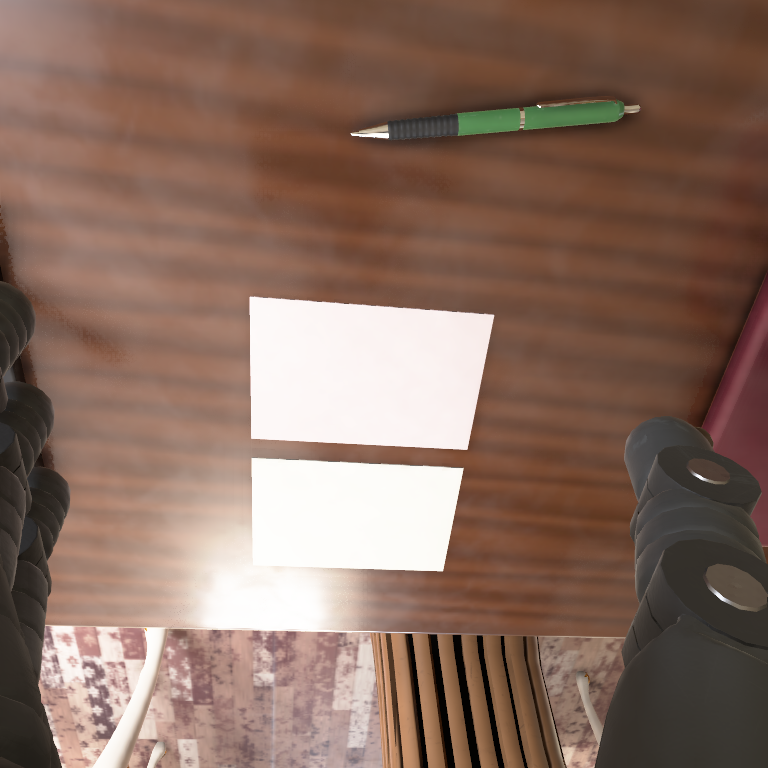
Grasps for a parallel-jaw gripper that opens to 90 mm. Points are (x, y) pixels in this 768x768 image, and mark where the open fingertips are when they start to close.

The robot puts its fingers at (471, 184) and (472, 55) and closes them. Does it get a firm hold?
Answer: Yes

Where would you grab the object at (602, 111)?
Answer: [[493, 156], [494, 83]]

